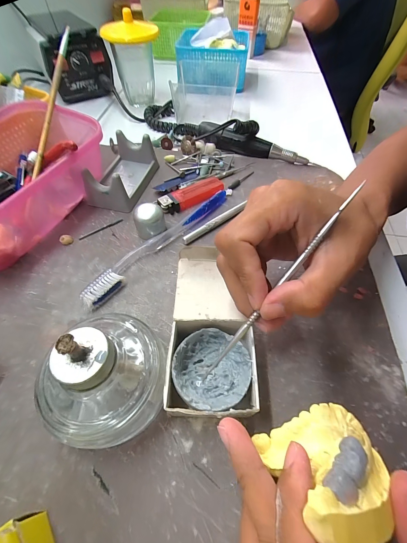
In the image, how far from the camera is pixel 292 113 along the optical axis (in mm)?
732

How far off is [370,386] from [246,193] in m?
0.226

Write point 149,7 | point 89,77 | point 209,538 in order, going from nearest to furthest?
point 209,538 → point 89,77 → point 149,7

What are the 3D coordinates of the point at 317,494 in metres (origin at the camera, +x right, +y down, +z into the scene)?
(0.042, 0.082, 0.091)

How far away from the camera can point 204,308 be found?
0.175 meters

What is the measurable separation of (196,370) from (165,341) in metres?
0.036

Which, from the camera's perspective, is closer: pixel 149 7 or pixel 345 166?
pixel 149 7

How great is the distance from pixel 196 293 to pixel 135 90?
0.415m

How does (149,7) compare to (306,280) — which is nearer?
(306,280)

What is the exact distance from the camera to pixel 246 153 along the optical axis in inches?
13.53

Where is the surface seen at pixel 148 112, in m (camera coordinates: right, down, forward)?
(-0.086, -0.249, 0.390)

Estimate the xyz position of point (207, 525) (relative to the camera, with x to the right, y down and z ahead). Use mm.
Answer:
(2, 140, 138)

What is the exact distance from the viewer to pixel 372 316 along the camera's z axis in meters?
0.210

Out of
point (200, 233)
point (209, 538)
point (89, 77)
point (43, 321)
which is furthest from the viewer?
point (89, 77)

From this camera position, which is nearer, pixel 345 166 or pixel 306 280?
pixel 306 280

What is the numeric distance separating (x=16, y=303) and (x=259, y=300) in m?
0.207

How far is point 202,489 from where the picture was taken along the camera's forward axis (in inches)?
5.72

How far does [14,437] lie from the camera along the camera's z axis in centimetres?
15.9

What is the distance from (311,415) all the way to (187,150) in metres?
0.328

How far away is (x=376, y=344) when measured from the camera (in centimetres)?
19.7

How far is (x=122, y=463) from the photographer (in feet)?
0.499

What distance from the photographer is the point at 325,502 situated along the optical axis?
8.8 centimetres

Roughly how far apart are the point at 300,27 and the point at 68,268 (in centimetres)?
102.0
